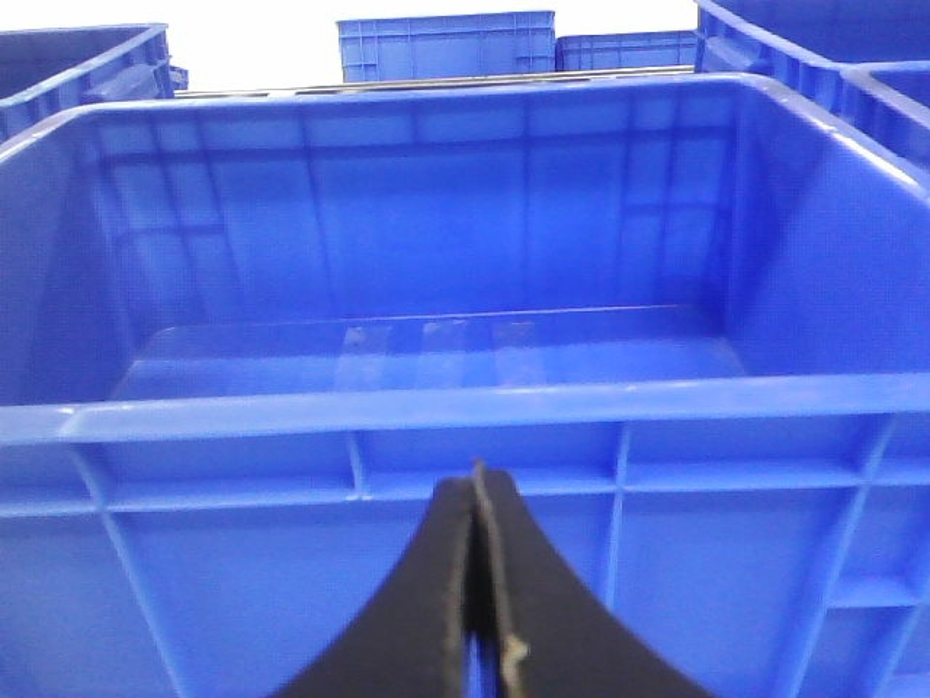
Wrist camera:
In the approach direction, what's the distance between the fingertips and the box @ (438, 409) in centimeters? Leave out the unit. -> 5.1
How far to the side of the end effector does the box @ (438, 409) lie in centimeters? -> left 0.8
